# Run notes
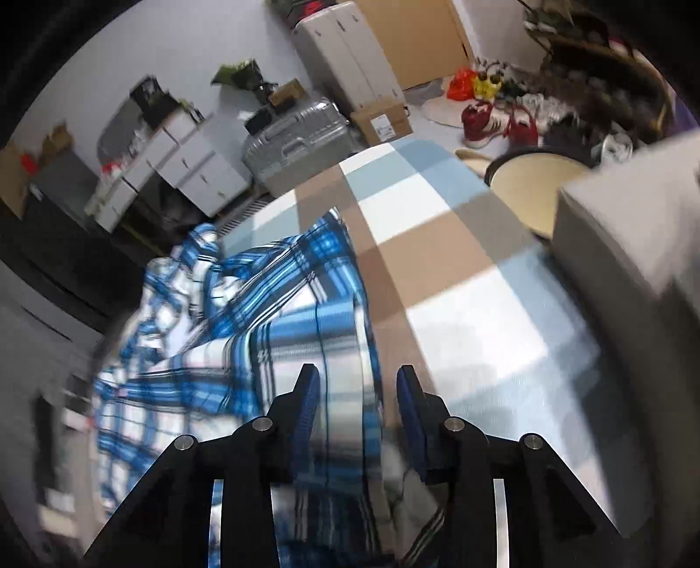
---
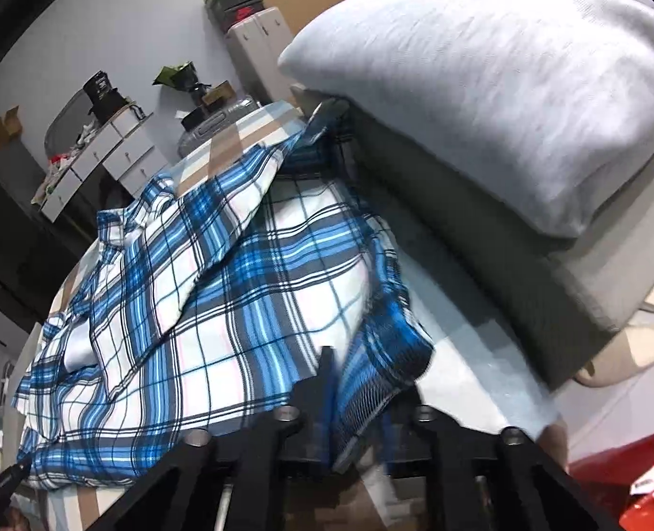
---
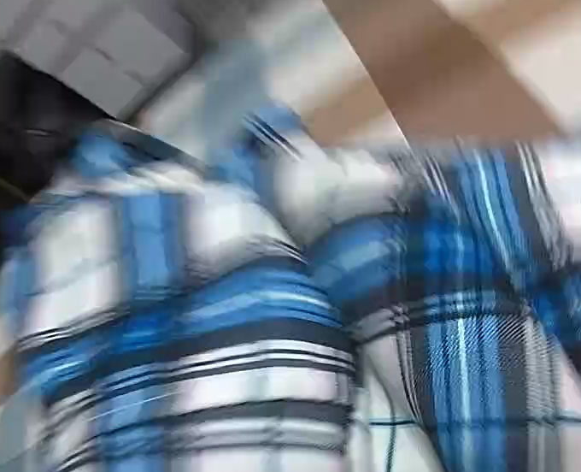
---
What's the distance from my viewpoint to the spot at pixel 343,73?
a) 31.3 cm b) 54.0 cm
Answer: a) 31.3 cm
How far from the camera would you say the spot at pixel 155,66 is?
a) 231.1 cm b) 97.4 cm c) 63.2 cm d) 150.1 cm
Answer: d) 150.1 cm
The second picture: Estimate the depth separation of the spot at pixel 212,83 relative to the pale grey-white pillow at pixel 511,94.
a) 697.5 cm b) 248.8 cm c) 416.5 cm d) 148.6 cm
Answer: d) 148.6 cm
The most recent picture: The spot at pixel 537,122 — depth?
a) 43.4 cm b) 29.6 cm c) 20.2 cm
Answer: c) 20.2 cm
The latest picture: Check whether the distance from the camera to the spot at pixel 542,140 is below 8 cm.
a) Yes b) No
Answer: b) No
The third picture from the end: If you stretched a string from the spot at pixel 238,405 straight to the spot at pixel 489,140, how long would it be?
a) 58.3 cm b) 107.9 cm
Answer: b) 107.9 cm
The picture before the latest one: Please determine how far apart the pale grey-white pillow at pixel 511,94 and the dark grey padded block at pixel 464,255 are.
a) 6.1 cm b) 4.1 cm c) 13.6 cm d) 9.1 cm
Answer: d) 9.1 cm
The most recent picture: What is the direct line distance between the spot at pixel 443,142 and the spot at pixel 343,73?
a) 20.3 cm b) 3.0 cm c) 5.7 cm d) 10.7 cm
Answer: d) 10.7 cm
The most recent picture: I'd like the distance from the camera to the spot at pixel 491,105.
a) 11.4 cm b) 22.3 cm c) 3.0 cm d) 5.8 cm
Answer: b) 22.3 cm
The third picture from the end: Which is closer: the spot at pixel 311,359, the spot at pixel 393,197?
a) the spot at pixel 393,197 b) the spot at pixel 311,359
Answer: b) the spot at pixel 311,359
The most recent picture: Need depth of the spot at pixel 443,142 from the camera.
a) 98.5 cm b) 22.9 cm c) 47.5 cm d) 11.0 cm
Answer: b) 22.9 cm
